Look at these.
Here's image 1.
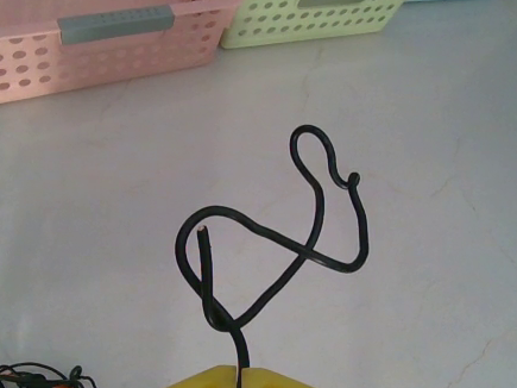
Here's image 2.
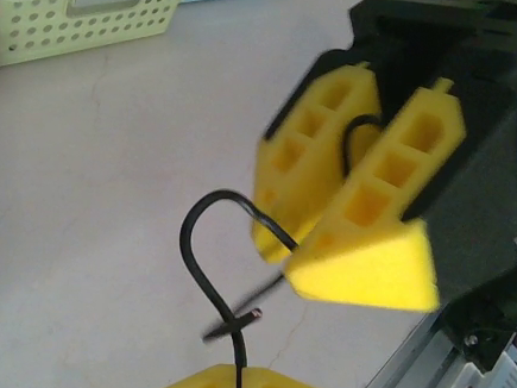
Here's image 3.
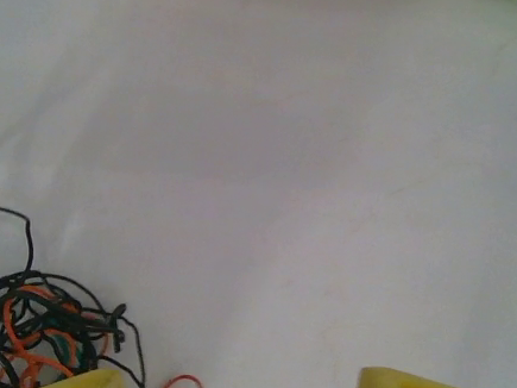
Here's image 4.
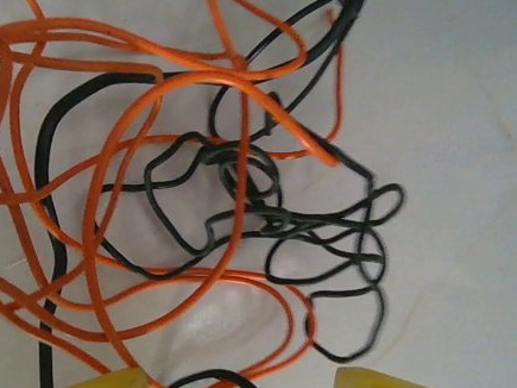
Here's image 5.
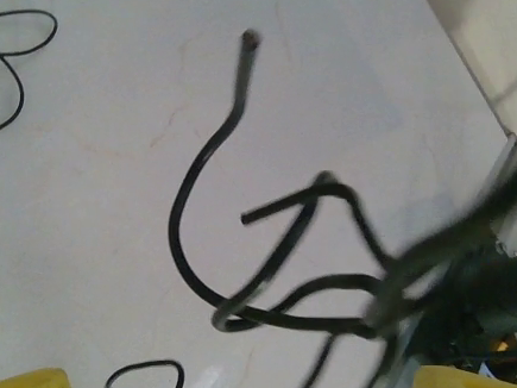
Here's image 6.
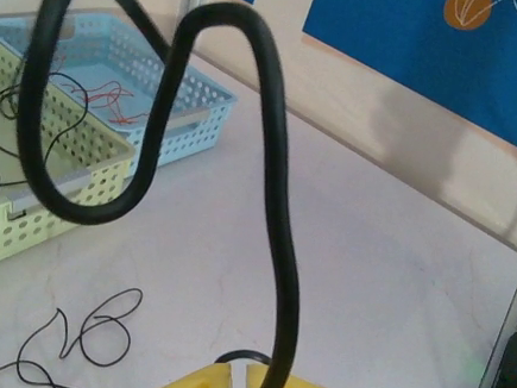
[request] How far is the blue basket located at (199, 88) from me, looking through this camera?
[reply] about 26.4in
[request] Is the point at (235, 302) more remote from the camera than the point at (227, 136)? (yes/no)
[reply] no
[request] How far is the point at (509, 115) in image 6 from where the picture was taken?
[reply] about 26.8in
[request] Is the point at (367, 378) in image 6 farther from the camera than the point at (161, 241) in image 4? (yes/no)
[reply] yes
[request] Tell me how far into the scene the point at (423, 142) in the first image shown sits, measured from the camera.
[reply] about 18.3in
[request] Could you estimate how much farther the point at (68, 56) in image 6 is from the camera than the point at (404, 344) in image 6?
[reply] about 8.7in
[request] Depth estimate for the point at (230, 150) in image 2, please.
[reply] about 18.6in
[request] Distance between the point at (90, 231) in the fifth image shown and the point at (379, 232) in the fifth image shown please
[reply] about 9.4in
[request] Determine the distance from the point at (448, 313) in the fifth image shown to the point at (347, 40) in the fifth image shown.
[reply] about 10.3in
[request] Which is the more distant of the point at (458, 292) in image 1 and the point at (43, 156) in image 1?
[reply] the point at (458, 292) in image 1
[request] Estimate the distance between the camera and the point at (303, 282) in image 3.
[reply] about 10.3in
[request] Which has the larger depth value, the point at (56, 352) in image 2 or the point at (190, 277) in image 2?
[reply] the point at (190, 277) in image 2
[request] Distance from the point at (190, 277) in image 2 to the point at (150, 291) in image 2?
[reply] about 1.4in
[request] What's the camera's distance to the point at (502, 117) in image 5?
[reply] about 25.3in
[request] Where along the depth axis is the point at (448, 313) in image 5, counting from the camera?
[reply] about 15.5in
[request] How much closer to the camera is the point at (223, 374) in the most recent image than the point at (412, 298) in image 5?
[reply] 11.8in
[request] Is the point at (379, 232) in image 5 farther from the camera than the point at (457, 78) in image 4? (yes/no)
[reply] yes
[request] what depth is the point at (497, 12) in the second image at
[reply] about 5.6in
